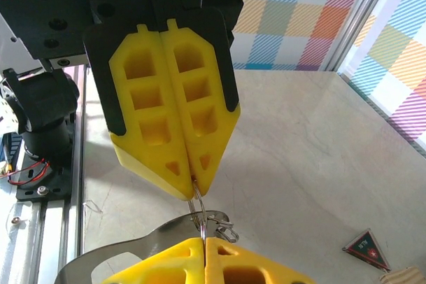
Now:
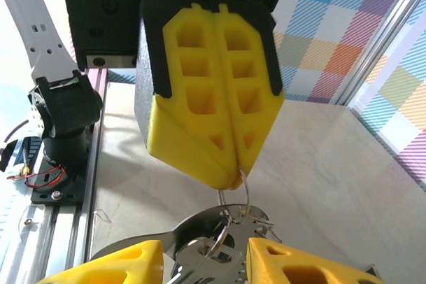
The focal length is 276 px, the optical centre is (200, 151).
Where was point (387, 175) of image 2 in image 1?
[380, 139]
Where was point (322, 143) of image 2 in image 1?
[313, 111]
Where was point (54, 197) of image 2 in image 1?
[40, 193]
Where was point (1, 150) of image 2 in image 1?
out of view
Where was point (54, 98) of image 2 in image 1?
[24, 91]
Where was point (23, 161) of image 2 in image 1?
[4, 159]
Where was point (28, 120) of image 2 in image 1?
[2, 117]
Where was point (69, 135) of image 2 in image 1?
[47, 127]
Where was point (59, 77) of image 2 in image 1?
[27, 67]
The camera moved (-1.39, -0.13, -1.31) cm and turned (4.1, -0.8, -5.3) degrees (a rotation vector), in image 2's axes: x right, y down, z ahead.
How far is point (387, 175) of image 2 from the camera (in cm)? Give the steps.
Same point in image 1: (380, 139)
Lens distortion: small
Corrected for the turn = (380, 139) rotated by (-4.1, 0.8, 5.3) degrees = (385, 176)
Shift in x = 385 - 387 = -2 px, too small to triangulate
Depth by eye: about 63.5 cm
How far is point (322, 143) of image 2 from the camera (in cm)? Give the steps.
Same point in image 1: (313, 111)
Lens distortion: small
Corrected for the turn = (313, 111) rotated by (-4.1, 0.8, 5.3) degrees = (319, 142)
Shift in x = 319 - 322 = -3 px, too small to triangulate
Depth by eye: about 67.5 cm
